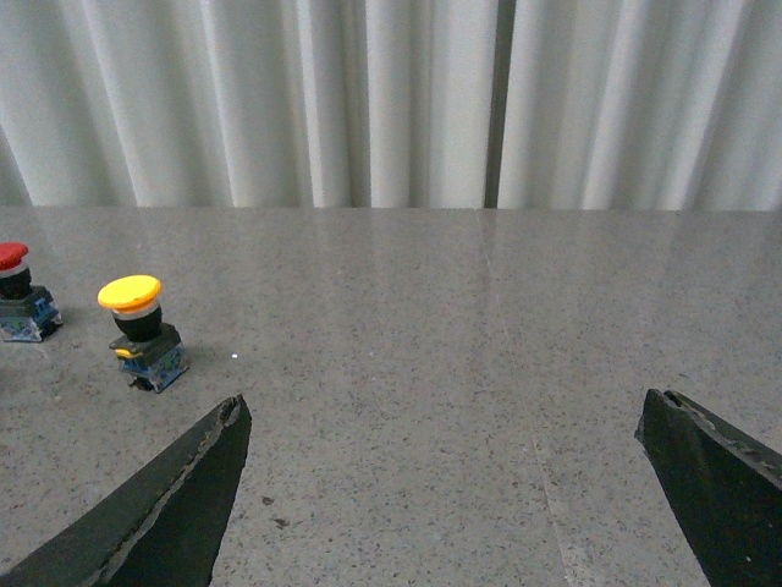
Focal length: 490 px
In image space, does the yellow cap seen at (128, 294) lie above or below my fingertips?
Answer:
above
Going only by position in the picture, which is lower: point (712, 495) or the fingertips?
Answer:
point (712, 495)
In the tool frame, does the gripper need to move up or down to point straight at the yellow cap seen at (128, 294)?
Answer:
down
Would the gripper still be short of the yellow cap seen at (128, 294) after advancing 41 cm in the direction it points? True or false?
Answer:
false
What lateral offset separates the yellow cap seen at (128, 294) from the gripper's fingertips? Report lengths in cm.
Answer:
left by 17.9
